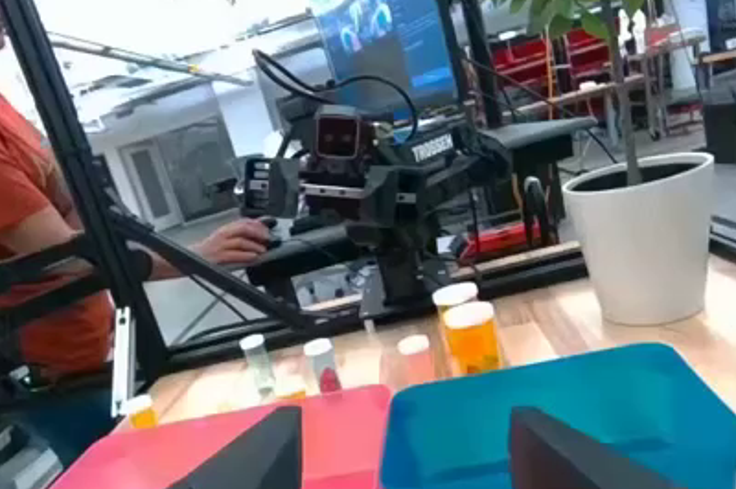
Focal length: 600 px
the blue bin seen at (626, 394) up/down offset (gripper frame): down 13.3 centimetres
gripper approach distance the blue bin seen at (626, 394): 26.4 centimetres
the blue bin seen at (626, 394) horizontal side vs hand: right
